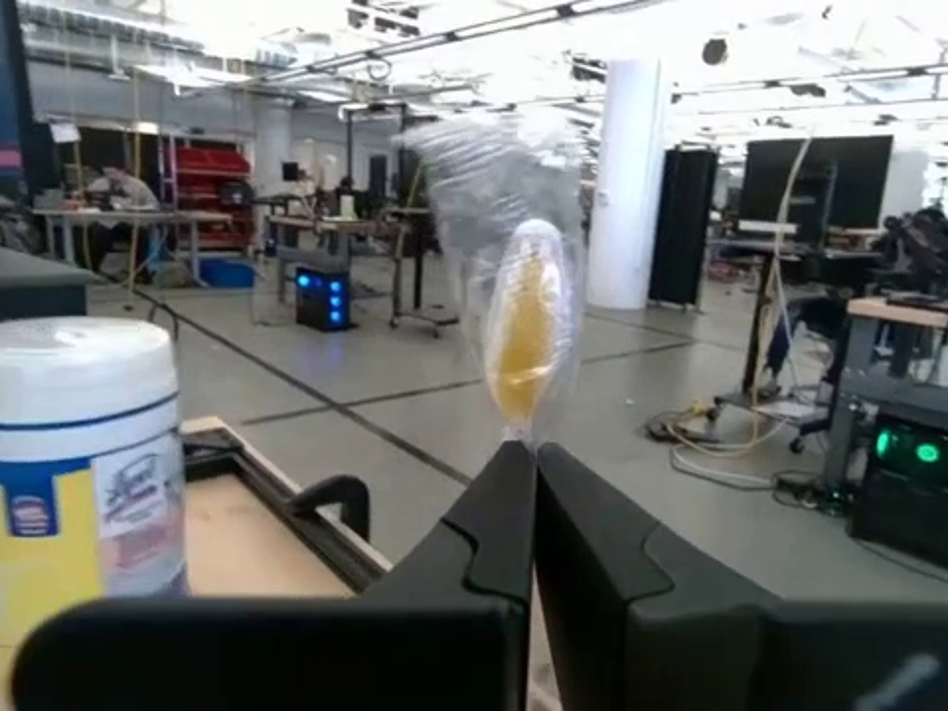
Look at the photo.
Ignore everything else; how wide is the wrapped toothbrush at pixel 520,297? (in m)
0.023 m
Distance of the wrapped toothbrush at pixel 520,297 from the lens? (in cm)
10.9 cm
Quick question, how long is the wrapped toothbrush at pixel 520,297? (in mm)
49 mm
